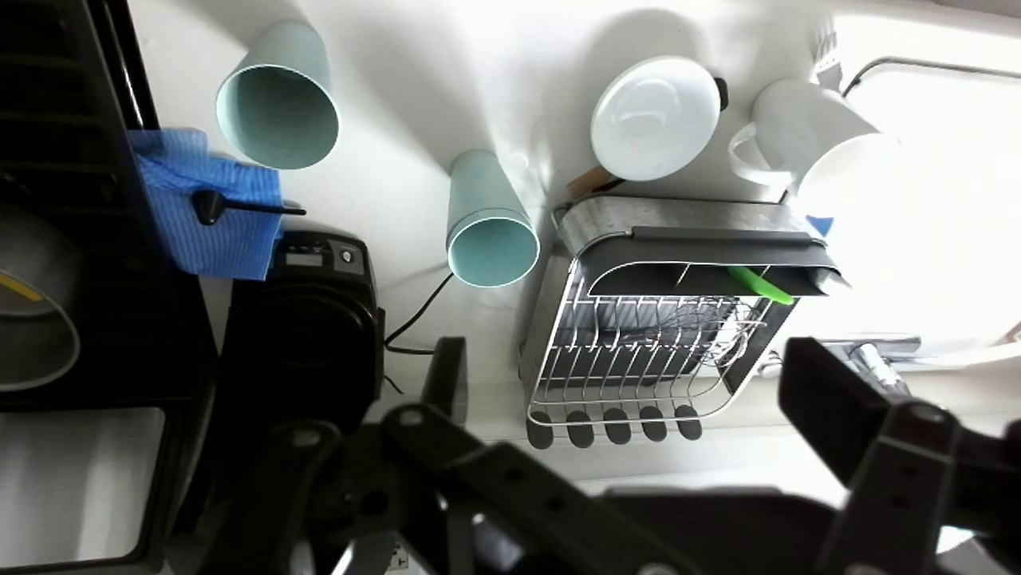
The light blue cup @ x=490, y=234 measures 8 cm across.
Between the light blue cup @ x=490, y=234 and the dish rack @ x=650, y=336, the lens is nearest to the light blue cup.
The estimated depth of the ribbed blue cloth @ x=225, y=250 from the camera is 64 cm.
